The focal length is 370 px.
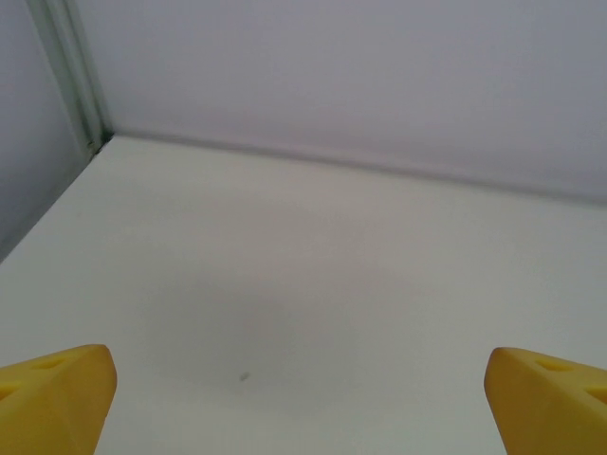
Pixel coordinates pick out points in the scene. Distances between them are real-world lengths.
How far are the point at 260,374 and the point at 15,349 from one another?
0.589 ft

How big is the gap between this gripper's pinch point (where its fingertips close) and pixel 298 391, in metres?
0.192

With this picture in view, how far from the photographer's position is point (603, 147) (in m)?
0.449

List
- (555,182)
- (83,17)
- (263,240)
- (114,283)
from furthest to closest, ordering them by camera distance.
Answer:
(555,182) → (83,17) → (263,240) → (114,283)

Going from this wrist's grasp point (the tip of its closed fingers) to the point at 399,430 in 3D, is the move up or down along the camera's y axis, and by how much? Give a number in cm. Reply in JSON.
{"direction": "down", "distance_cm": 10.5}

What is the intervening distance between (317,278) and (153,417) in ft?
0.549

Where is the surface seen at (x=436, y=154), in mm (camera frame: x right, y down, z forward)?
(178, -94, 482)

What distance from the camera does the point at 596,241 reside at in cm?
40.6

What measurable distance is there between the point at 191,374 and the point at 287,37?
34.4 centimetres

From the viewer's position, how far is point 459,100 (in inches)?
16.85

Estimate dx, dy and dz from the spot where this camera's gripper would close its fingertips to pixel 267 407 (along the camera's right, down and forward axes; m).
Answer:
(-0.024, 0.090, 0.164)

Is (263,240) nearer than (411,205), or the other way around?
(263,240)

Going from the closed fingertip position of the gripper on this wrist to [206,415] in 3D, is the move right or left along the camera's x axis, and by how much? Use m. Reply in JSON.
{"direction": "left", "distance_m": 0.065}

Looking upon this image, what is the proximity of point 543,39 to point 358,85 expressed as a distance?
0.621ft

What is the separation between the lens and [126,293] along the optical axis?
1.016 ft

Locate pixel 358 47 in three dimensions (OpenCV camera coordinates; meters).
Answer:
(0.063, -0.193, 0.398)

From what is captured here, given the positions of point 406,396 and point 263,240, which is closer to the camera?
point 406,396

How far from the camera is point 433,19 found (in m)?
0.369

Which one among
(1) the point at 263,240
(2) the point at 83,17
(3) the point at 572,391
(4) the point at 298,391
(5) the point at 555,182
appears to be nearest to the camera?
(3) the point at 572,391

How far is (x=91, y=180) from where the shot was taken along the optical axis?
1.313ft

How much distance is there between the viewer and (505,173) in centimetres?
48.6

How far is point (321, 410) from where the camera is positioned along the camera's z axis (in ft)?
0.849

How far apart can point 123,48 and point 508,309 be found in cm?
49.2

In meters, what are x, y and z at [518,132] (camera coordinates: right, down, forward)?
(0.265, -0.116, 0.448)

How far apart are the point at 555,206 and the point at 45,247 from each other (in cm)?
55.0

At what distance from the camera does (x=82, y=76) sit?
0.431m

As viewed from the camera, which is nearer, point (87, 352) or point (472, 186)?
point (87, 352)
